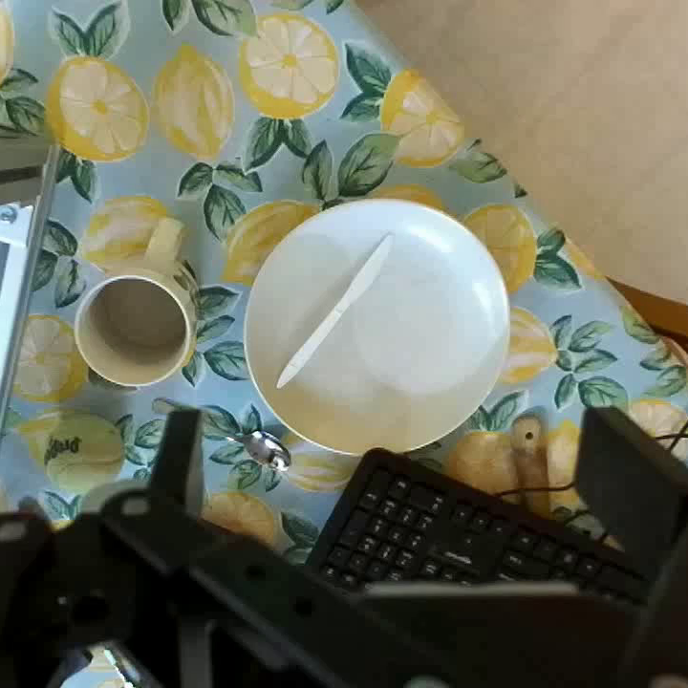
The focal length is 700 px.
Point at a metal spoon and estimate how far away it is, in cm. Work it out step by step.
Location: (268, 452)
Edges: (246, 433), (289, 467)
Apparent span = sqrt((289 - 246)^2 + (467 - 433)^2) = 55 px
Physical span: about 4.8 cm
Depth = focal length * physical span / apparent span = 700 * 4.8 / 55 = 61.1 cm
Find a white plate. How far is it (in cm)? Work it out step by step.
Location: (396, 380)
Edges: (245, 326), (508, 326)
Apparent span = 508 - 245 = 263 px
Physical span: about 21.5 cm
Depth = focal length * physical span / apparent span = 700 * 21.5 / 263 = 57.2 cm
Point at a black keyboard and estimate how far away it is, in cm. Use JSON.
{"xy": [417, 526], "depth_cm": 60.8}
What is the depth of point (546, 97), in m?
1.268
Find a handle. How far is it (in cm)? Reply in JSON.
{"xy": [162, 251], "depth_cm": 56.3}
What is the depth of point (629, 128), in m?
1.286
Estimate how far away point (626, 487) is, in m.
0.139
